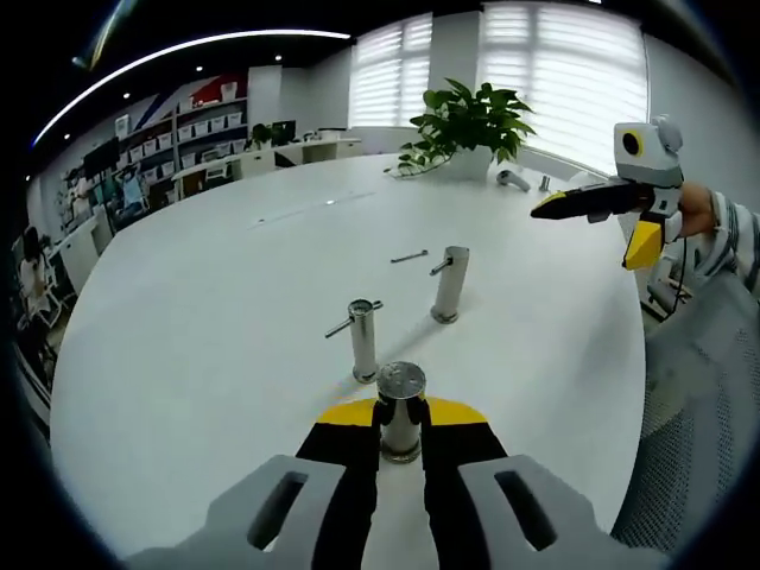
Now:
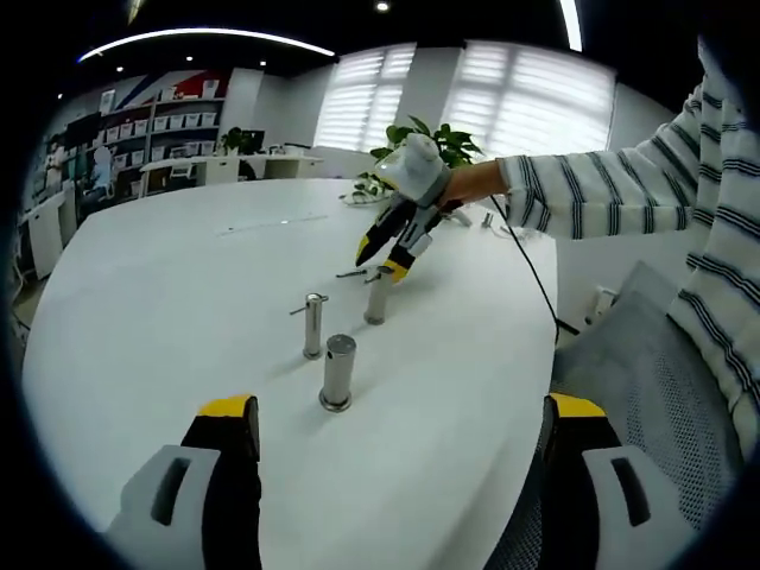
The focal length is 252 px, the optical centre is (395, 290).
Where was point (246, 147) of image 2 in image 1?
[279, 139]
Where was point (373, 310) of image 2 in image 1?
[443, 306]
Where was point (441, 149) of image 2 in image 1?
[487, 111]
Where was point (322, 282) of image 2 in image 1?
[374, 271]
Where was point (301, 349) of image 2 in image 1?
[351, 370]
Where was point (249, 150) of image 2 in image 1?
[283, 140]
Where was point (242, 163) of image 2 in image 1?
[277, 154]
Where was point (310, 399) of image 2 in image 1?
hidden
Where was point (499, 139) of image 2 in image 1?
[539, 99]
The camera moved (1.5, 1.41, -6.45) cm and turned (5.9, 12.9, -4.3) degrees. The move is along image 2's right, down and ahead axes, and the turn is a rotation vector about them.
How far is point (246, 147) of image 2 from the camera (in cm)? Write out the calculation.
Same point in image 1: (279, 139)
Lens distortion: too large to triangulate
Estimated depth ≈ 251.9 cm
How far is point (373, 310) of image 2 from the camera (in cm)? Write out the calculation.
Same point in image 1: (443, 306)
Lens distortion: small
Without the rotation = (443, 306) rotated by (-5.9, -12.9, 4.3) degrees = (384, 333)
Parallax in y = 333 - 310 = 23 px
Pixels from centre = 333 - 290 = 43 px
Depth = (focal length × move down - pixels from centre × move ahead) / parallax = (252 × 1.41 - 43 × (-6.45)) / 23 = (355.32 - (-277.35)) / 23 = 632.67 / 23 = 27.5 cm
